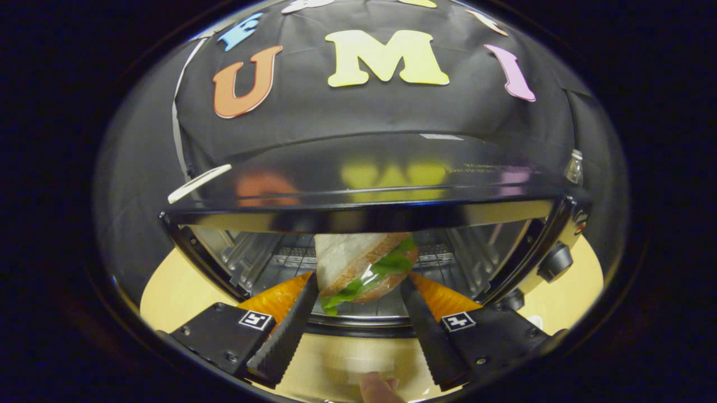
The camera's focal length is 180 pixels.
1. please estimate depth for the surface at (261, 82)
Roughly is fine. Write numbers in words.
fifteen inches
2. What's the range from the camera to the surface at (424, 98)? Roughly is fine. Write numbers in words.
sixteen inches
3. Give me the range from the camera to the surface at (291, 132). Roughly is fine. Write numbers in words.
nineteen inches
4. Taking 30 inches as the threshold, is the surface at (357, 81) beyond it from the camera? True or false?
false
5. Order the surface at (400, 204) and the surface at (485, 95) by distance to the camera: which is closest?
the surface at (400, 204)
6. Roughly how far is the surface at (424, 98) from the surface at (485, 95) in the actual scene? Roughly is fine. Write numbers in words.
nine inches
